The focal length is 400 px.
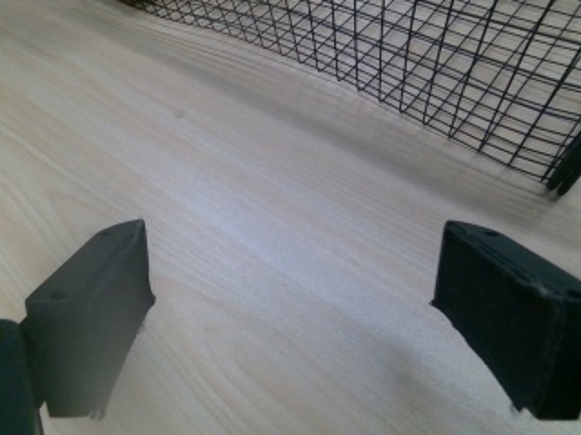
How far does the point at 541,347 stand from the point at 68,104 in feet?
0.884

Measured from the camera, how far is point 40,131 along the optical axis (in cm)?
23.1

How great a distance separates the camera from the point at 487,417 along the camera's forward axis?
12.9 cm

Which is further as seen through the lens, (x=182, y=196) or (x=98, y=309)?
(x=182, y=196)

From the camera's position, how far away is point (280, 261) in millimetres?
165

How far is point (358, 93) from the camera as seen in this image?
208mm

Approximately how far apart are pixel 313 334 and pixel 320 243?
0.038 meters

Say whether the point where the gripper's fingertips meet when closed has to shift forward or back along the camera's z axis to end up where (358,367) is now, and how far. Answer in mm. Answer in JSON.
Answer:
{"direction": "forward", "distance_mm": 28}

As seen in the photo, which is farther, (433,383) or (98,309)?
(433,383)

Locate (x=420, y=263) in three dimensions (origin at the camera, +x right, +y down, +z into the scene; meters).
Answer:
(0.050, 0.018, 0.157)

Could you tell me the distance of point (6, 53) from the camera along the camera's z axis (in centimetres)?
28.6

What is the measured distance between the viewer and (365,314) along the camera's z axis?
15.0 cm

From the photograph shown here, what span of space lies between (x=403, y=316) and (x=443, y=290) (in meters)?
0.051

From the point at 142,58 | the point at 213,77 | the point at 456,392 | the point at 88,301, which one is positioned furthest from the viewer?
the point at 142,58

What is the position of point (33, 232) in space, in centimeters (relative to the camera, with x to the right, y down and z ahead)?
(-13.1, 0.8, 19.1)

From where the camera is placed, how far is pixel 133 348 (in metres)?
0.153

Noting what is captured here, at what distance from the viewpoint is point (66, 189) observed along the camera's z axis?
0.203m

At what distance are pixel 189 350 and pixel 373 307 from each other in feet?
0.237

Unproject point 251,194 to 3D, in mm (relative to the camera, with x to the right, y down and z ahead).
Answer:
(-19, -11, 185)

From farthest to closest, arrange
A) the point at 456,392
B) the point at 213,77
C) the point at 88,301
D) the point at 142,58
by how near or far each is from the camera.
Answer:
1. the point at 142,58
2. the point at 213,77
3. the point at 456,392
4. the point at 88,301

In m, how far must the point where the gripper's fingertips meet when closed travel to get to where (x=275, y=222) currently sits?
0.063

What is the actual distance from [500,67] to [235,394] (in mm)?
195

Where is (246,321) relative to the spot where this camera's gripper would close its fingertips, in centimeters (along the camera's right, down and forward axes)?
(-1.7, 3.5, 4.1)

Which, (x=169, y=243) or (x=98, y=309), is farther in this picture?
(x=169, y=243)

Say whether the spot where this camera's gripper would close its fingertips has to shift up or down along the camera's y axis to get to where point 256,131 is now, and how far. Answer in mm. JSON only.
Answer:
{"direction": "up", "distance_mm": 51}

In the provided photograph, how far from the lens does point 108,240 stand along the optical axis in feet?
0.280

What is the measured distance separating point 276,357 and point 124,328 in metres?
0.075
